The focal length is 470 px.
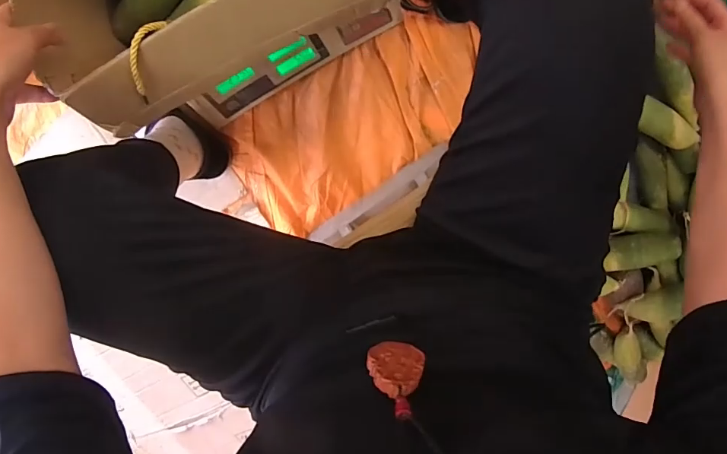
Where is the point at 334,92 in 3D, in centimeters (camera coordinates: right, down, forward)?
(-4.2, -20.0, 67.2)

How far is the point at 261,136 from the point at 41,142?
1.317ft

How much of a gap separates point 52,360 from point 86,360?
69.8 centimetres

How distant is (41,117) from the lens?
0.659 metres

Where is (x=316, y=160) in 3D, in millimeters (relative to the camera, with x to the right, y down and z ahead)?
(-71, -100, 689)

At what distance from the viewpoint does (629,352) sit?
73.4 cm

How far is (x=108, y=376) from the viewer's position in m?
0.824

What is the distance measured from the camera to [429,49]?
64.4 cm

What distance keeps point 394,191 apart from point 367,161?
0.229 ft

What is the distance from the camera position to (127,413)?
0.854 meters

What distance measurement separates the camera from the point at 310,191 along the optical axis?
0.710m

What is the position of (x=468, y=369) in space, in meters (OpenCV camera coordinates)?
(0.071, 0.097, 0.300)

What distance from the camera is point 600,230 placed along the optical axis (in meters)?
0.367

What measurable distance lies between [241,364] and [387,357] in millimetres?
175

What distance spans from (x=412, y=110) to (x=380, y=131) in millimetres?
57

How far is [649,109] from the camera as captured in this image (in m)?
0.632

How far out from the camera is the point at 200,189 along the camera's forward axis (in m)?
0.702
